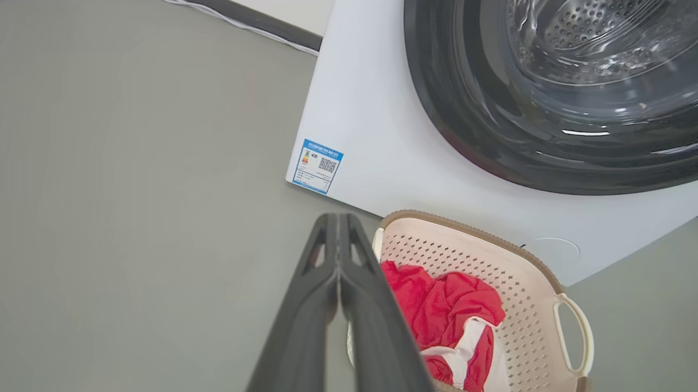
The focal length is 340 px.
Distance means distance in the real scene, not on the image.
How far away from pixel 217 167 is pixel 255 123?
0.148 m

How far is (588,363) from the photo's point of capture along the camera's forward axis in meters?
0.422

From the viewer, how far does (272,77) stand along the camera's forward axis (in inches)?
32.37

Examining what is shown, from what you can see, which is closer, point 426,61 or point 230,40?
point 426,61

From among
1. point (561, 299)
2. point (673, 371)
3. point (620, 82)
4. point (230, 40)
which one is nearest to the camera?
point (620, 82)

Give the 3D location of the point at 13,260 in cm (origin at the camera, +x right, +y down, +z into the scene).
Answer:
(-44.1, 8.7, 42.1)

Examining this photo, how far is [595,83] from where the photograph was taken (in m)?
0.411

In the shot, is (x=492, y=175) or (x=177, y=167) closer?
(x=492, y=175)

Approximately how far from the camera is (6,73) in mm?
578

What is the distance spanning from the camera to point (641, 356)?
2.186 feet

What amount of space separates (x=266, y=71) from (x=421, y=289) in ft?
2.079

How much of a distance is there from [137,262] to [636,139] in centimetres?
68.6

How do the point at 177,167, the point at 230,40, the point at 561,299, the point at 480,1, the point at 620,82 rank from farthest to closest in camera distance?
1. the point at 230,40
2. the point at 177,167
3. the point at 561,299
4. the point at 620,82
5. the point at 480,1

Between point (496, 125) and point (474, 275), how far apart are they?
10.51 inches

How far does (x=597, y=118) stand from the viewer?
425 millimetres

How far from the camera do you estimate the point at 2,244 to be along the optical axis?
0.427m

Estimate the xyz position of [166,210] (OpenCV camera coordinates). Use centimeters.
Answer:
(-29.6, 2.4, 53.5)

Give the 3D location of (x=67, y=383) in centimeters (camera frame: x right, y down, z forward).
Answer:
(-31.6, 21.2, 37.0)

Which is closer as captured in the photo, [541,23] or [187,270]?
[541,23]

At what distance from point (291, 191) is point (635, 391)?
722 mm

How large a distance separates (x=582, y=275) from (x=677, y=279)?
0.453 meters

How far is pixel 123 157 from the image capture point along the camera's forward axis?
568 millimetres

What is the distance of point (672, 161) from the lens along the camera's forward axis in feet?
1.364
